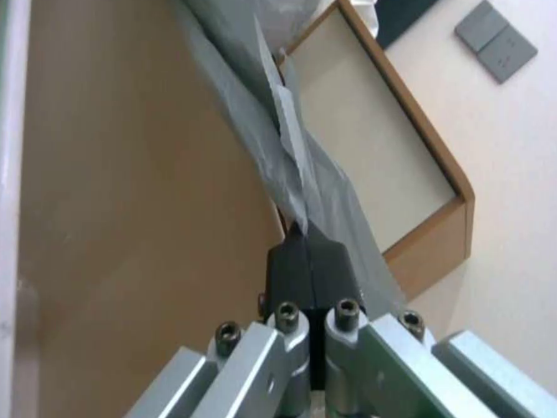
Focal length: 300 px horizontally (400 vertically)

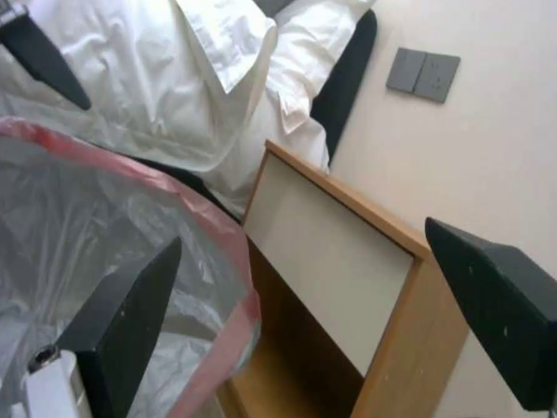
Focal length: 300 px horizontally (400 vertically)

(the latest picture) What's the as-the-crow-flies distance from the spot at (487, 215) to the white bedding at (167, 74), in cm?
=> approx 68.3 cm
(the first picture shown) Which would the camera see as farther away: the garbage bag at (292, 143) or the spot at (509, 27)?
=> the spot at (509, 27)
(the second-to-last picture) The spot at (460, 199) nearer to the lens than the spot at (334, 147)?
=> yes
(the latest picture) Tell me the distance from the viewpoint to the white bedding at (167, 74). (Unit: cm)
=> It's 53.1 cm away.
